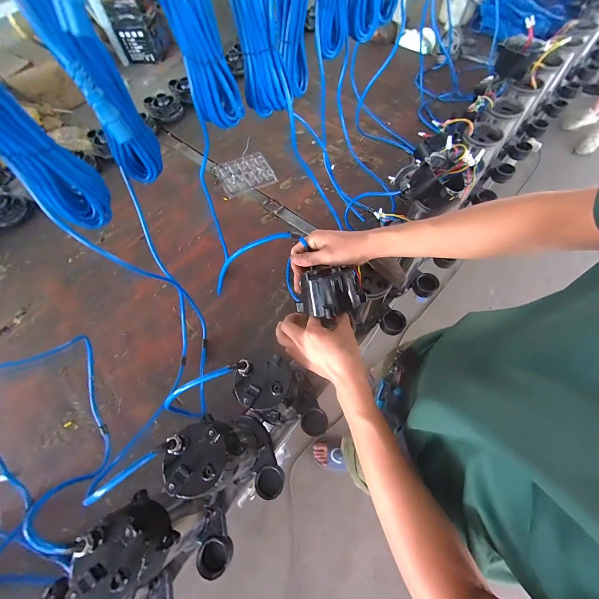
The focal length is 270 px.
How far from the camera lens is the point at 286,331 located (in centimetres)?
43.4

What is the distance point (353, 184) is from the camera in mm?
874

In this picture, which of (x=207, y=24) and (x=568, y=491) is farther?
(x=207, y=24)

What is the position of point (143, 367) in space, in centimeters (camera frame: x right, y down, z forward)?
(-38.0, 16.6, 65.8)

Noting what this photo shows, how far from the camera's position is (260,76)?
43.3cm

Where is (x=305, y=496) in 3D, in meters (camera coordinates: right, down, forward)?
(0.026, 0.888, 1.219)

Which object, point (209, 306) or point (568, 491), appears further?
point (209, 306)

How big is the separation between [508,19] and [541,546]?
6.453 ft

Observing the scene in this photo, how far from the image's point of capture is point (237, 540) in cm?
112.7

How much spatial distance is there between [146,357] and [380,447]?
1.923 ft

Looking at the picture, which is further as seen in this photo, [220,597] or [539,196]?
[220,597]

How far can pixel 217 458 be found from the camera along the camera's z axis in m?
0.355

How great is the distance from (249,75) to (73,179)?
308 millimetres

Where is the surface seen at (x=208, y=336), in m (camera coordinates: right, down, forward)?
(-0.229, 0.093, 0.678)

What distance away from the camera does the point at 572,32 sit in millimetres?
940

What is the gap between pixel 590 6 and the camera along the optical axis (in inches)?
39.63

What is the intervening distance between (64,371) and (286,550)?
112.1 cm

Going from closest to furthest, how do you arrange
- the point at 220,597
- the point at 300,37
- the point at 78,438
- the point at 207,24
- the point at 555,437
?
1. the point at 555,437
2. the point at 207,24
3. the point at 300,37
4. the point at 78,438
5. the point at 220,597

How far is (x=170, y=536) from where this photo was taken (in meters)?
0.363

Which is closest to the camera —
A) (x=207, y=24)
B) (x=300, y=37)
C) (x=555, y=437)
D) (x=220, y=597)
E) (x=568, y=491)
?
(x=568, y=491)

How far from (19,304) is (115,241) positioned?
30.1 centimetres

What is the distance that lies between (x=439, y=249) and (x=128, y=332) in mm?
724

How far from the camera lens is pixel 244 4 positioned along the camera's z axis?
36.7 cm
